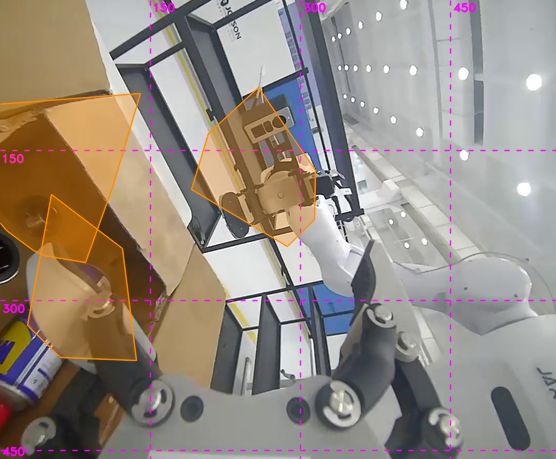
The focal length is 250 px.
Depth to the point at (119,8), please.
The point at (119,8) sits about 1.61 m away.

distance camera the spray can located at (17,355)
Its depth is about 0.19 m.

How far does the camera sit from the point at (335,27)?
Roughly 5.01 m from the viewpoint.

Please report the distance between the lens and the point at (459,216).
It's 4.97 m away.

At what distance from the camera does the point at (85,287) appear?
0.07 m.

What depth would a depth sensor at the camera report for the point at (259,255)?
Roughly 3.31 m.

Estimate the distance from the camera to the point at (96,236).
About 0.34 m.

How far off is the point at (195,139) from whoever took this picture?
Roughly 2.51 m from the viewpoint.

